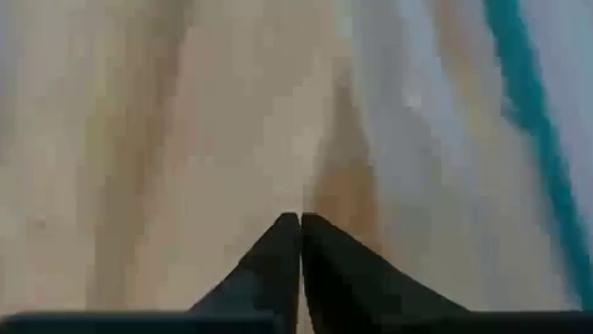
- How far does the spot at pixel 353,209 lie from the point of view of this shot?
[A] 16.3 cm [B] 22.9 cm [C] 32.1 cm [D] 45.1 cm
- [A]
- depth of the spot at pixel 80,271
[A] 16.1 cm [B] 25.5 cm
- [A]
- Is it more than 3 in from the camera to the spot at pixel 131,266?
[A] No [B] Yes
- [B]
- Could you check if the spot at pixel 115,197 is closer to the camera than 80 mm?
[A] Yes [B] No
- [B]
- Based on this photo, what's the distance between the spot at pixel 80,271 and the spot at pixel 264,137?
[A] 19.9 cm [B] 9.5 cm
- [B]
